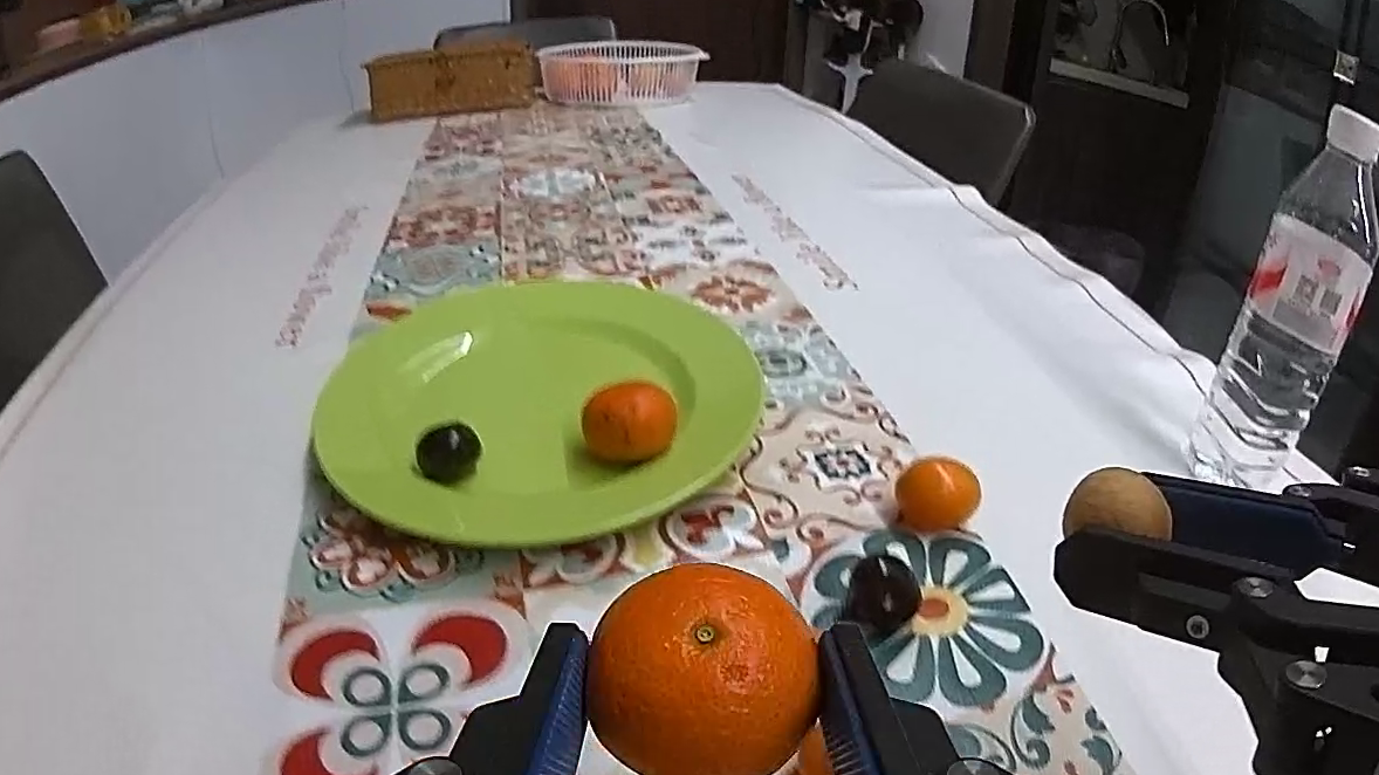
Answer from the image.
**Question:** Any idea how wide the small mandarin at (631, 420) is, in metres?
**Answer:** I'd say 0.040 m.

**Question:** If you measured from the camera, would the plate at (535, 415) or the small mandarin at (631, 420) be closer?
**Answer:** The small mandarin, I think.

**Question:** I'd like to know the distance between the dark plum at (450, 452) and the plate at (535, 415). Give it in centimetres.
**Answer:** Looks like 6.0 cm.

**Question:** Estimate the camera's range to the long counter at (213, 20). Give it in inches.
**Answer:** I'd say 52.8 in.

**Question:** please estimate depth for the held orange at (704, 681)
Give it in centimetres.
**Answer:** Approximately 10.3 cm.

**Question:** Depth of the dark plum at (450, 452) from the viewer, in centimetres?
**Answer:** That's 28.8 cm.

